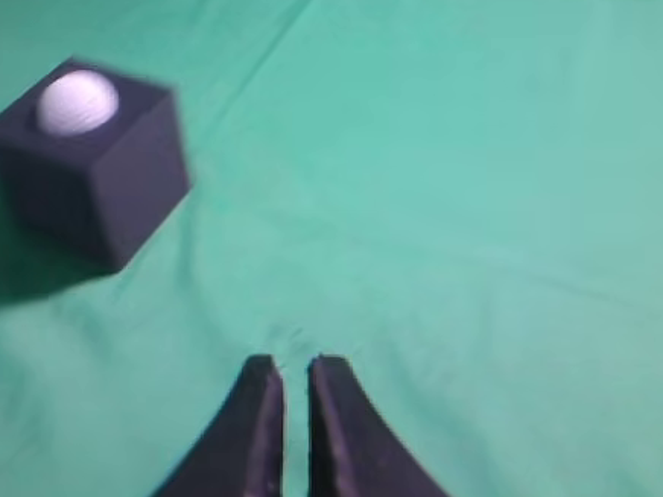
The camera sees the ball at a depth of 0.408 m.
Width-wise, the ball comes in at 0.043 m.
